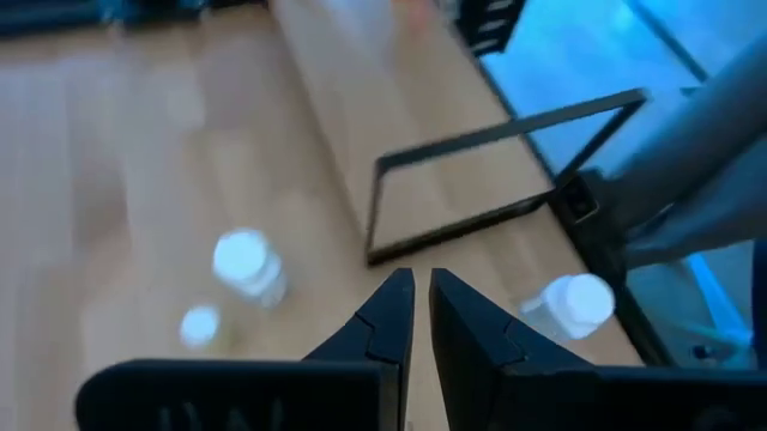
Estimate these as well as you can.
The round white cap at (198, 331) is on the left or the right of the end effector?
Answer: left
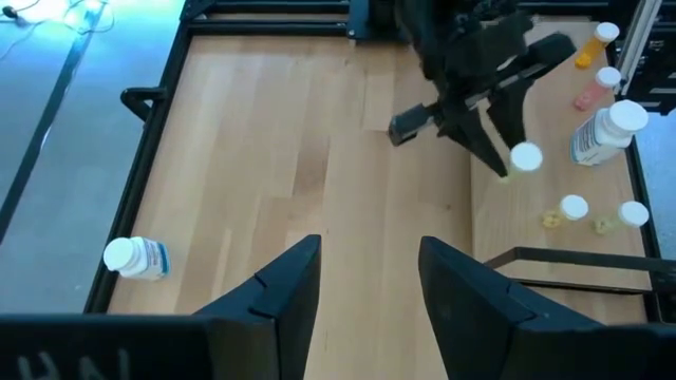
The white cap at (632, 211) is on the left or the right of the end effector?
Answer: right
